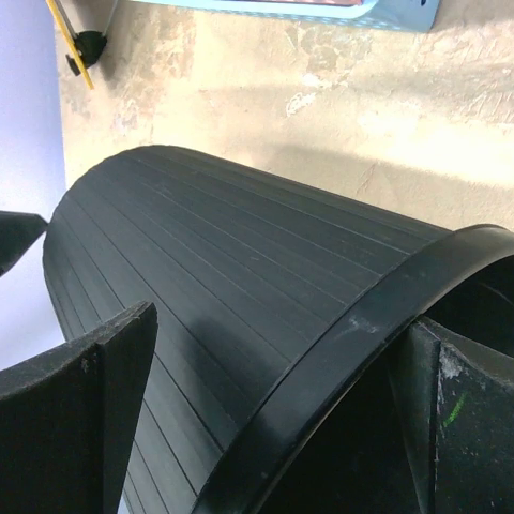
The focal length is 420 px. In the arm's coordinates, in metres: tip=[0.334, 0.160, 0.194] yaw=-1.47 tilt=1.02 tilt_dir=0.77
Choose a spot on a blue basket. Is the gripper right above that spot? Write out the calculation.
Blue basket: at (403, 16)
Going straight down, the gripper lands at: (267, 307)
Gap right in the image ≈ -0.024 m, ignoring height (the point only appears right of the landing spot because of the viewpoint)
Gap up in the image ≈ 0.138 m
Image right, in the arm's axes = (cos(yaw), sin(yaw)) = (cos(-1.47), sin(-1.47)) = (0.101, -0.995)
Image up, in the arm's axes = (-sin(yaw), cos(yaw)) = (0.995, 0.101)
Move = gap right × image right + gap up × image up = -0.024 × (0.101, -0.995) + 0.138 × (0.995, 0.101) = (0.135, 0.038) m
Goal = tip + move = (0.334, 0.160) + (0.135, 0.038) = (0.469, 0.198) m
Length of the move = √(0.135² + 0.038²) = 0.140 m
Lined up (within 0.02 m)? 0.140 ≥ 0.02, so no
